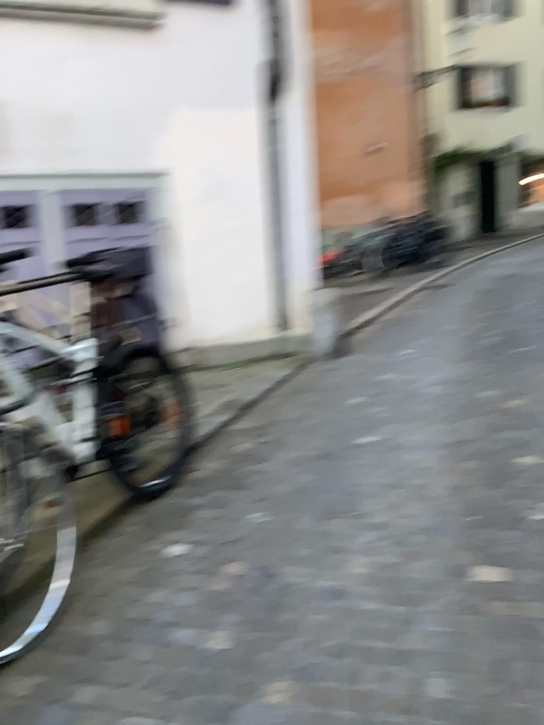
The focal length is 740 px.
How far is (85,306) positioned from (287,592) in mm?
1468

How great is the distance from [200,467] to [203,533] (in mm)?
825

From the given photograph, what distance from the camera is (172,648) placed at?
2.22 metres

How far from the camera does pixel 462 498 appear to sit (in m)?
3.26

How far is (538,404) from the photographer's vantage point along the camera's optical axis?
4.55 m

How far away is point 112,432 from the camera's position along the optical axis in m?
3.02

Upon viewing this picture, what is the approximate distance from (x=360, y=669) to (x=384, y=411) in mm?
2688

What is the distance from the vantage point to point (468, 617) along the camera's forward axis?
7.58 ft

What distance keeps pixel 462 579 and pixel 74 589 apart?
1.35m

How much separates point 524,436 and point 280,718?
2.58 metres

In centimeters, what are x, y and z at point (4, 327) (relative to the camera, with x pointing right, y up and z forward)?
(-94, 12, 260)

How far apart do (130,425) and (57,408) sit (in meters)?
0.43

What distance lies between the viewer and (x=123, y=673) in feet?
6.93

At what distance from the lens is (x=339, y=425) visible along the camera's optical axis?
444cm

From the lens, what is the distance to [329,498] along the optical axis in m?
3.34

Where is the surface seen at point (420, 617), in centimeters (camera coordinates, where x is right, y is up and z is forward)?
(47, -80, 233)

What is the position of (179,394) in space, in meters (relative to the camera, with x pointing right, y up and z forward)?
(-0.46, -0.15, 3.63)

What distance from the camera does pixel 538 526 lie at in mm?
2945
